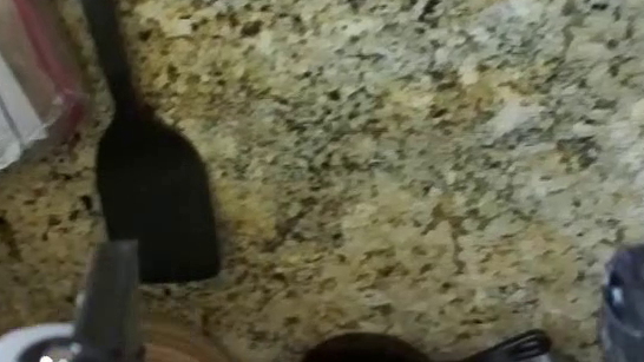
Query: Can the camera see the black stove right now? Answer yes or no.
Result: No.
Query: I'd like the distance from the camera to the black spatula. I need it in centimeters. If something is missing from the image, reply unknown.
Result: 71.1
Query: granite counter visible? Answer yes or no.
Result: Yes.
